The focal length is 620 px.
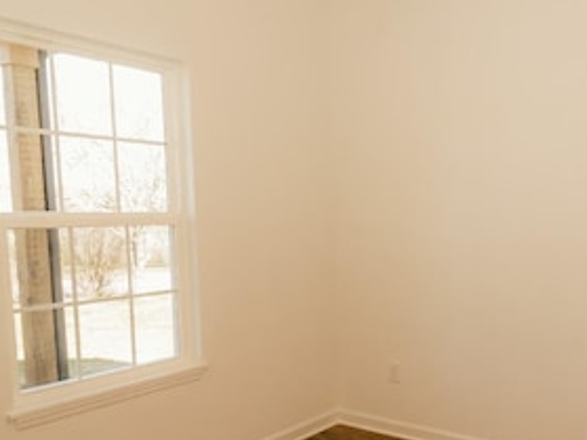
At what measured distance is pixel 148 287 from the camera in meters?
3.11

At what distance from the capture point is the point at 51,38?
276cm

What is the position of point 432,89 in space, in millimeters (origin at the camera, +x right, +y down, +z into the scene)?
(774, -706, 3441)

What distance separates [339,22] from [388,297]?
1644mm

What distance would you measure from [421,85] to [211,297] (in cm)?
161

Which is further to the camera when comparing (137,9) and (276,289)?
(276,289)

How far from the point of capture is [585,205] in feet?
9.33

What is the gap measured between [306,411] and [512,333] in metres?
1.37

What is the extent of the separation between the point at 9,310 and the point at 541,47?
2.59 meters

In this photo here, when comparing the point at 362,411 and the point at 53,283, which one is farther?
the point at 362,411

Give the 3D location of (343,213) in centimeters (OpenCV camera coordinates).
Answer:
(33, -3, 388)

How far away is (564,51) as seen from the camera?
293cm

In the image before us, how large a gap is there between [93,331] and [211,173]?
926 millimetres

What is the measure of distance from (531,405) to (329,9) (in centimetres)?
257

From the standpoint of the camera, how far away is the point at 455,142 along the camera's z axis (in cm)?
334

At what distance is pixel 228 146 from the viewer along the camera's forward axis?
3.34 m

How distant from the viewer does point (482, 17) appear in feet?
10.6

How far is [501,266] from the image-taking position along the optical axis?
314 cm

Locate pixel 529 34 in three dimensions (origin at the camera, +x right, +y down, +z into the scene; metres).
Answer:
(1.17, -0.91, 3.05)

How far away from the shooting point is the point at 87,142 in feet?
9.72

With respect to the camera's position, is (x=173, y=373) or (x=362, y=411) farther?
(x=362, y=411)
